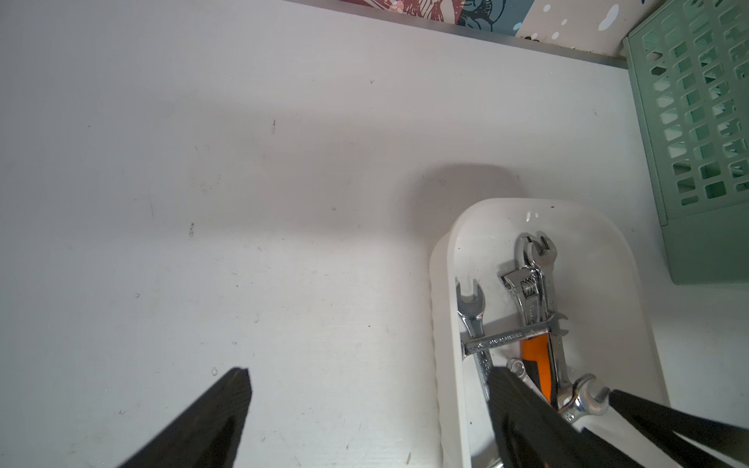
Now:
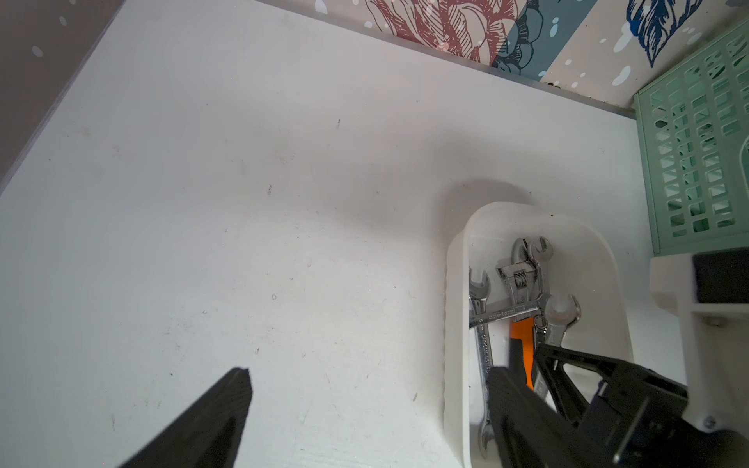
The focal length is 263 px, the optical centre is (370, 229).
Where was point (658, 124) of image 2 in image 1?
[655, 72]
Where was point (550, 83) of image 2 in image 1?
[527, 37]
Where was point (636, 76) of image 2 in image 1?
[625, 16]
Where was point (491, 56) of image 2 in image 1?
[456, 12]
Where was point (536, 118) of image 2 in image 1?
[517, 83]
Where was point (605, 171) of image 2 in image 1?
[599, 135]
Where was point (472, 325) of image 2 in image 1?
[468, 352]
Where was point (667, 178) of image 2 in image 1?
[671, 136]
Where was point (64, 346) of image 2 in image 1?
out of view
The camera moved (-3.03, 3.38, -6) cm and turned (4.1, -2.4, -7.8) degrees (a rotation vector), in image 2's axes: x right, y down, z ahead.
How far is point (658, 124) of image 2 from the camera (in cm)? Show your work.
Match in image 1: (655, 72)
Lens distortion: small, but non-square pixels can throw off triangulation
Depth by eye ≈ 39.7 cm
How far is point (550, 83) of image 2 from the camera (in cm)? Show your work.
Match in image 1: (527, 37)
Lens distortion: small, but non-square pixels can throw off triangulation
Depth by eye ≈ 44.5 cm
